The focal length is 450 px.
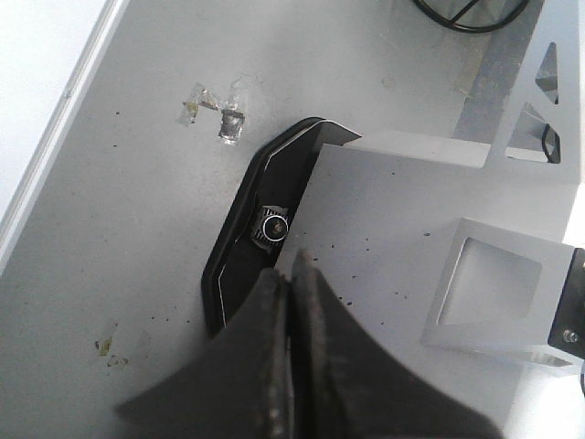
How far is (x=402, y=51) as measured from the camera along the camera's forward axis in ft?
3.888

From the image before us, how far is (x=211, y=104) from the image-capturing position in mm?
994

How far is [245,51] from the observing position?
102.7 cm

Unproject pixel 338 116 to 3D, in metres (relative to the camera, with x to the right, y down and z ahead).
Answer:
(0.112, -0.203, 1.105)

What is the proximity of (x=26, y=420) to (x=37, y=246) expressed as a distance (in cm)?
32.8

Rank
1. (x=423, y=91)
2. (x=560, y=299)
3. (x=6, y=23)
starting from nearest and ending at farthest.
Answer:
(x=6, y=23), (x=560, y=299), (x=423, y=91)

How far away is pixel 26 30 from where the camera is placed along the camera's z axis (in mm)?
262

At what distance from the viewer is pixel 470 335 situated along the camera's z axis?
432 mm

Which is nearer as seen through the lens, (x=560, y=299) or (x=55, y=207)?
(x=560, y=299)

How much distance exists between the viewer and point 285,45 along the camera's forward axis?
1062 millimetres

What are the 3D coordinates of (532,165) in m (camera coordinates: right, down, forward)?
(0.264, -0.038, 0.498)

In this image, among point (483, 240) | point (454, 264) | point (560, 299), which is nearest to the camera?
point (560, 299)

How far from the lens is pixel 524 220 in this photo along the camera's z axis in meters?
0.484

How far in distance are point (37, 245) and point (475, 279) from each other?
2.551 ft

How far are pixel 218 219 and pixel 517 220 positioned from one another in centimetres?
62.9

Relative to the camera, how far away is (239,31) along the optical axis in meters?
1.025

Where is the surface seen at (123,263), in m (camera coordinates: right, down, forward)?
(-0.339, 0.129, 0.902)

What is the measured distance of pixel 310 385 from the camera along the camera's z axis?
8.4 centimetres

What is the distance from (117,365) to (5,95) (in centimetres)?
76.4

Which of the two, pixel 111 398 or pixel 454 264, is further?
pixel 111 398

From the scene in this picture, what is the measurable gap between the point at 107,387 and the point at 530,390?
0.775 metres

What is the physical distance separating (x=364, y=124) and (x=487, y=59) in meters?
0.443

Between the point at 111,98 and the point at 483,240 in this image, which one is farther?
the point at 111,98
